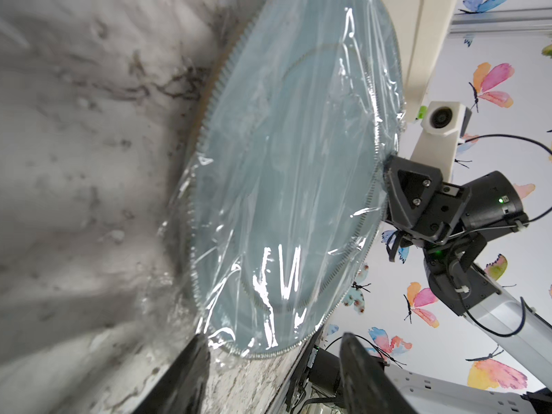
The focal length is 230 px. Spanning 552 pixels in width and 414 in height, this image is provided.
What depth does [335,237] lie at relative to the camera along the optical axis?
17.4cm

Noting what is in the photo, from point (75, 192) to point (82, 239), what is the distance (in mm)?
12

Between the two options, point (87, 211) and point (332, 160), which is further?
point (332, 160)

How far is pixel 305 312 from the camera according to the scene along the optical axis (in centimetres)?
17.7

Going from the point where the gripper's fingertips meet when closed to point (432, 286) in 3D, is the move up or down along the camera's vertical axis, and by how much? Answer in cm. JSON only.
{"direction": "down", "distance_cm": 4.4}

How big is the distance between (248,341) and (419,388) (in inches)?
15.98

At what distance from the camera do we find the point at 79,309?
6.5cm

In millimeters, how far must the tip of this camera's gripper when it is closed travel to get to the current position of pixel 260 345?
57

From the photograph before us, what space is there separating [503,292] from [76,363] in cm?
40.3

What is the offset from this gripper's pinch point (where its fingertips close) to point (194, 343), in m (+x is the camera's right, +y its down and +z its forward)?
(-0.028, -0.006, -0.011)

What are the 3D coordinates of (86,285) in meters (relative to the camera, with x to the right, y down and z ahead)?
(-0.055, 0.021, 0.066)

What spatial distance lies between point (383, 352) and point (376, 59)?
0.824m

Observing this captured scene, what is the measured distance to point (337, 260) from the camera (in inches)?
7.35

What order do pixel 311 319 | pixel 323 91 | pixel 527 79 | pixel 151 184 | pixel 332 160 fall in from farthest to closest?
1. pixel 527 79
2. pixel 311 319
3. pixel 332 160
4. pixel 323 91
5. pixel 151 184

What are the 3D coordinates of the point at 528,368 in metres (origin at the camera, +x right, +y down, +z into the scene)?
(0.308, 0.184, 0.285)

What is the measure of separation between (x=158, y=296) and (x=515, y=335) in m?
0.399

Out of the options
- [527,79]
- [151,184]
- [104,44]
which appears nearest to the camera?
[104,44]

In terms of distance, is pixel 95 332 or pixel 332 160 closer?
pixel 95 332

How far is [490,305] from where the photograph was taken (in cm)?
28.2

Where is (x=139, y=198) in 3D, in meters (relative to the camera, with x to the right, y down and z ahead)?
(-0.044, -0.002, 0.074)

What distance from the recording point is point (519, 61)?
581 mm

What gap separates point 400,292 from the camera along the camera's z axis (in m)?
0.700

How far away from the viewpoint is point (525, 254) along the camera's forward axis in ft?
1.894

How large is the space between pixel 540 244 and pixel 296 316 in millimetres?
734

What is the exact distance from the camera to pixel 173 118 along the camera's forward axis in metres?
0.078

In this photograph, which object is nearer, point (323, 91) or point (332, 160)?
point (323, 91)

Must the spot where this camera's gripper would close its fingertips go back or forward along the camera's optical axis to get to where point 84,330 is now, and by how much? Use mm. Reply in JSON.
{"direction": "back", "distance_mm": 26}
